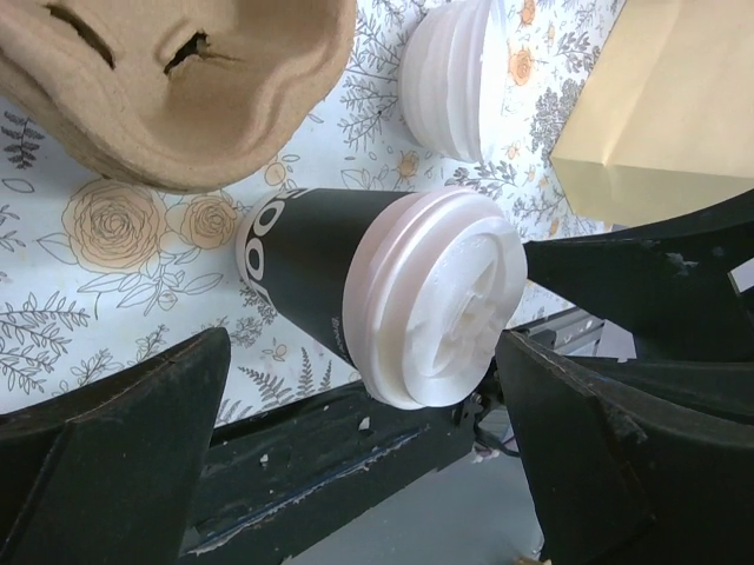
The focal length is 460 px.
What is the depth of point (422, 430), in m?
0.418
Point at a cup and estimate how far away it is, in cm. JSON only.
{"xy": [404, 281], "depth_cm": 14.8}
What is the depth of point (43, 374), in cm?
18.6
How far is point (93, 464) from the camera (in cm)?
7.7
